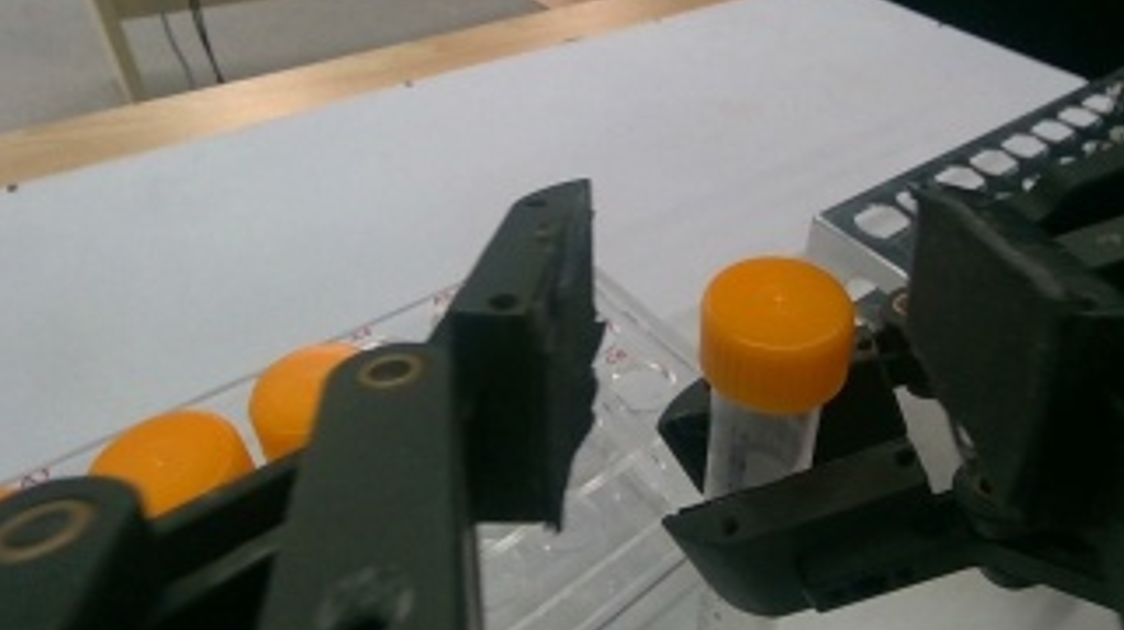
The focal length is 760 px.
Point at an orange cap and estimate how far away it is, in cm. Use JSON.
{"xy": [775, 306], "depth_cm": 10.4}
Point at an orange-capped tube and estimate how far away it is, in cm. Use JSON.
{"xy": [176, 453], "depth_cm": 11.2}
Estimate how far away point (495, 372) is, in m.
0.076
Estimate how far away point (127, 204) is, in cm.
35.1
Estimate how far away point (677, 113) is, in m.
0.460
